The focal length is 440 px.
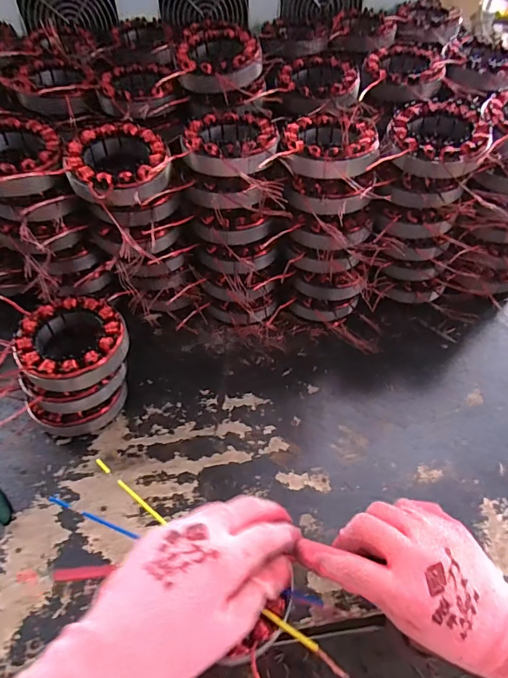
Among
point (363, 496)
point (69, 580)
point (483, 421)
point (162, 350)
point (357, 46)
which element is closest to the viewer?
point (69, 580)

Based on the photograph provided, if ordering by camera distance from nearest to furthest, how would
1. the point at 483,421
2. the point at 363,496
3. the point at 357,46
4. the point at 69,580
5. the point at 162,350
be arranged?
the point at 69,580 < the point at 363,496 < the point at 483,421 < the point at 162,350 < the point at 357,46

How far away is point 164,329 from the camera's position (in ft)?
1.609

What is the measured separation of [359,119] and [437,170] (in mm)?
92

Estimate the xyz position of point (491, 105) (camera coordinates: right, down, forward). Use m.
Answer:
(0.219, -0.215, 0.405)

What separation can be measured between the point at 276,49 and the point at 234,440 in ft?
1.562

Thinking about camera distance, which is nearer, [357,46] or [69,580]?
[69,580]

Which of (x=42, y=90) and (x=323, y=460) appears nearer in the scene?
(x=323, y=460)

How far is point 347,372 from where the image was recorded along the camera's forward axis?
0.456 metres

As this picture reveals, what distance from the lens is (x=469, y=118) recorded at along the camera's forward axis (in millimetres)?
396

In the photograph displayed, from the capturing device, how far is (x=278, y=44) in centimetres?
54.8

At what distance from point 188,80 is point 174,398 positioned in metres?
0.319

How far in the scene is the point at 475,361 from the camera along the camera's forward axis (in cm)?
46.8

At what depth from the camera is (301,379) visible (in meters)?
0.451

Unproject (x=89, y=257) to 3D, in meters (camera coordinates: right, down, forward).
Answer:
(-0.167, -0.083, 0.447)

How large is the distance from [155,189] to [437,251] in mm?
285

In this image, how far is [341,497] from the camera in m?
0.374

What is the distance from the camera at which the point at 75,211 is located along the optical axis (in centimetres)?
41.5

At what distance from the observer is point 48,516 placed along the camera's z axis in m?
0.358

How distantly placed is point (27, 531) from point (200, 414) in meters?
0.170

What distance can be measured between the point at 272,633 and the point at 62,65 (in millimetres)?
579

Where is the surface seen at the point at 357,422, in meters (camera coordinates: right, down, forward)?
(0.099, 0.080, 0.422)
